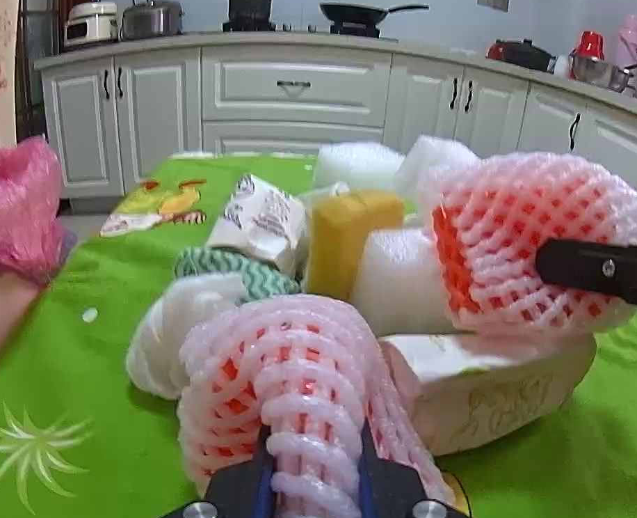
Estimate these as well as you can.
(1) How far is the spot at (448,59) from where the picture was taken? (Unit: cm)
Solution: roughly 154.1 cm
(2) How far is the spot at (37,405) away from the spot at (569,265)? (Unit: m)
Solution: roughly 0.246 m
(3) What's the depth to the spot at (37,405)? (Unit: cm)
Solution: roughly 17.1 cm
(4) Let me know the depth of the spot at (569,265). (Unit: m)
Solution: roughly 0.140 m
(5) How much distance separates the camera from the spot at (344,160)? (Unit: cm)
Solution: roughly 35.9 cm
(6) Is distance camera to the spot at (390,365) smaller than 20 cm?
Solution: yes
